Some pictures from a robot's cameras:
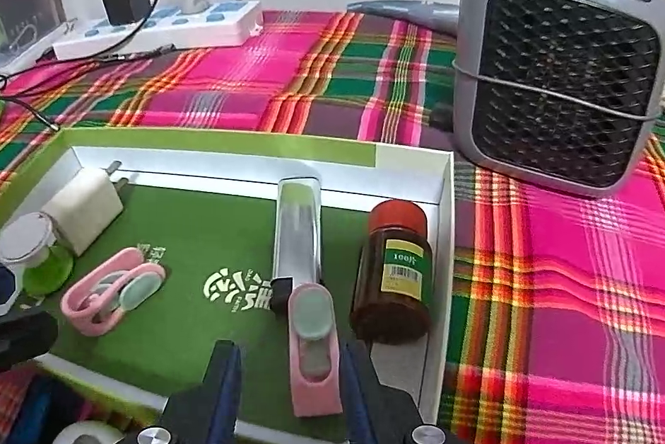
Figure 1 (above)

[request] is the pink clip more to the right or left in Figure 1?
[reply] left
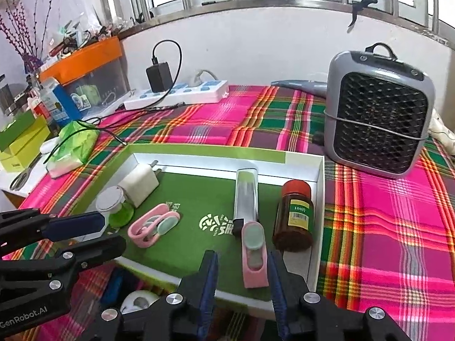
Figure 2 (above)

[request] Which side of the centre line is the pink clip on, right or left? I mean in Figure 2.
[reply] left
